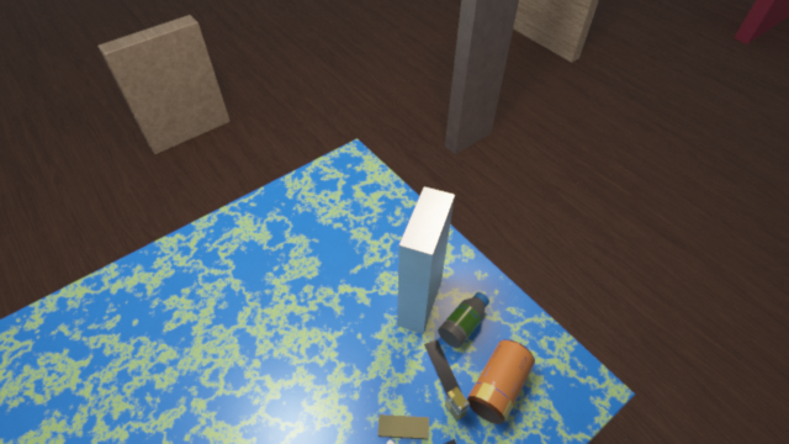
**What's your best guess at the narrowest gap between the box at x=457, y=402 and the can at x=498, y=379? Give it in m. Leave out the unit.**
0.007

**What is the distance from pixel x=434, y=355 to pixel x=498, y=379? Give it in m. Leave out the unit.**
0.130

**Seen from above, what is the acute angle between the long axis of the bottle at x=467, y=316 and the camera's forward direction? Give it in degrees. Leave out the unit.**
40

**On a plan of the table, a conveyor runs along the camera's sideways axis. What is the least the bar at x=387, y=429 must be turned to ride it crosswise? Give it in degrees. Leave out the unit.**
87

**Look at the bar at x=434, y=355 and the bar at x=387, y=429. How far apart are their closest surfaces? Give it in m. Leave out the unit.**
0.047

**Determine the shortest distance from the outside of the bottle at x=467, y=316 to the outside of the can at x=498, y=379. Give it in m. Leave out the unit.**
0.048

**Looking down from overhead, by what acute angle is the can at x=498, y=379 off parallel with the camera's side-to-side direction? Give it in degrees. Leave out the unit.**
56

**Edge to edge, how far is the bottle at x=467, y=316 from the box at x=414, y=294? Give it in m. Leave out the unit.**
0.024

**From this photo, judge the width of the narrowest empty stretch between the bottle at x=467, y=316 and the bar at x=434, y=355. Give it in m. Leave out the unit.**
0.007

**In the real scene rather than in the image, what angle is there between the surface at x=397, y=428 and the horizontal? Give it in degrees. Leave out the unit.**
0

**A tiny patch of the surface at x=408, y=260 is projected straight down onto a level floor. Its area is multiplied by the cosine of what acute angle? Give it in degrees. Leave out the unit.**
90

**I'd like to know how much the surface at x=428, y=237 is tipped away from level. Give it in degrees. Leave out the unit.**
0

